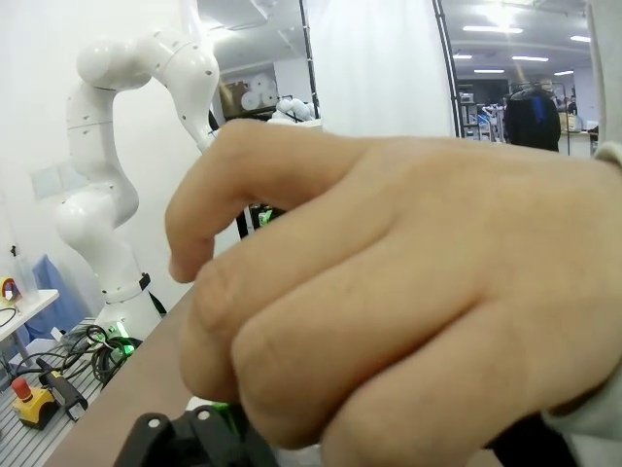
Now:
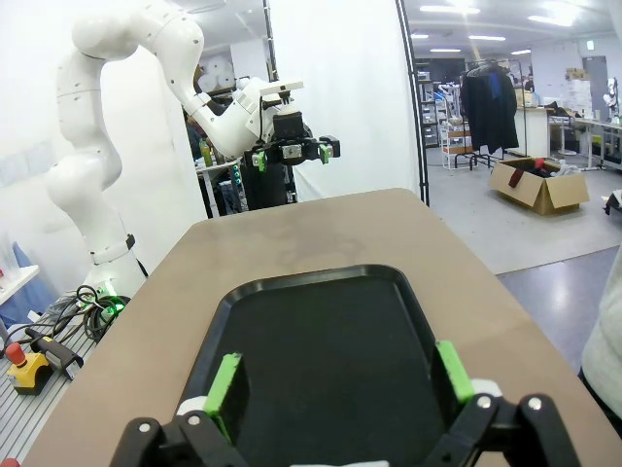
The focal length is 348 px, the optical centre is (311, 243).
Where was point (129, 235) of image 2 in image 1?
[144, 275]
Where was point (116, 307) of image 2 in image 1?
[125, 350]
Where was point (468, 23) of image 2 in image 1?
[512, 44]
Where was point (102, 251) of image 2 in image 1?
[114, 291]
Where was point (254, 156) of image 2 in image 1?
[261, 214]
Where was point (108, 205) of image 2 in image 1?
[120, 244]
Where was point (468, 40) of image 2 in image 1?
[512, 60]
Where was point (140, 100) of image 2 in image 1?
[172, 122]
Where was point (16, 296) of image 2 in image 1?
[43, 308]
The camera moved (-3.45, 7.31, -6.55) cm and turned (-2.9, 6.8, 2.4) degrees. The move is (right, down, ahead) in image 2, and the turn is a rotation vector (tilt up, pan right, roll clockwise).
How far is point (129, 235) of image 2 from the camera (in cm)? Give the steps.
Match in image 1: (144, 275)
Lens distortion: too large to triangulate
Depth by eye: about 76.3 cm
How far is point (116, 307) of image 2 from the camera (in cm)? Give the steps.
Match in image 1: (125, 350)
Lens distortion: too large to triangulate
Depth by eye: about 68.3 cm
